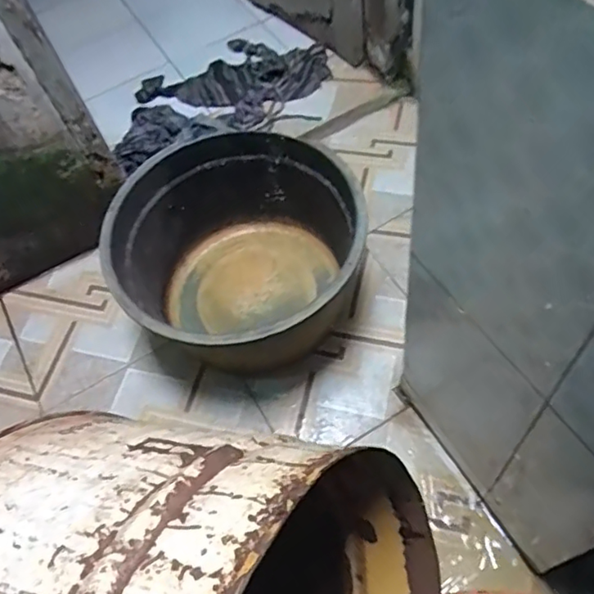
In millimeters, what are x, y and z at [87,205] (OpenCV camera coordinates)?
(-498, -217, 1321)

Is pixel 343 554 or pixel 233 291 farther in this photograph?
pixel 233 291

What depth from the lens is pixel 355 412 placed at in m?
1.132

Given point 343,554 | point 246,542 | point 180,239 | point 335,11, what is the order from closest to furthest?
point 246,542 < point 343,554 < point 180,239 < point 335,11

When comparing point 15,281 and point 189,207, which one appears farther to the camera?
point 15,281

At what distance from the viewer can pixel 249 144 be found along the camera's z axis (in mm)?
1153

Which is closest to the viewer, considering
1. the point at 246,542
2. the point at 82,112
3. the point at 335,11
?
the point at 246,542

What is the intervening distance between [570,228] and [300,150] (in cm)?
81.7

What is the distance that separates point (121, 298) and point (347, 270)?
413 mm

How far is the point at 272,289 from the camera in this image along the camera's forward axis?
1.318 m

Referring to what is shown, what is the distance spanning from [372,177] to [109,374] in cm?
78.2

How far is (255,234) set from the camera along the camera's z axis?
133.1 cm

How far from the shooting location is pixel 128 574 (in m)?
0.413

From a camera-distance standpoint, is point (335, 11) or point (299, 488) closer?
point (299, 488)

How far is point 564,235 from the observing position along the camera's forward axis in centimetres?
44.1

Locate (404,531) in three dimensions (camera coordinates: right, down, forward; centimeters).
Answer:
(14.5, 31.5, 74.7)

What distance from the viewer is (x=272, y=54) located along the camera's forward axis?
1.648m

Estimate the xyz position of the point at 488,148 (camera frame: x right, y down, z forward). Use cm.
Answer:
(16.2, -12.6, 47.1)

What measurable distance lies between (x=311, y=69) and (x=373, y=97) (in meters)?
0.202

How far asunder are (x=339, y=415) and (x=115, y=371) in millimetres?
503

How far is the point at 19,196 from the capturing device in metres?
1.202

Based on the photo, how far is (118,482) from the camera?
513 millimetres

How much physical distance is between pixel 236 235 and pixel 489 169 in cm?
89.7
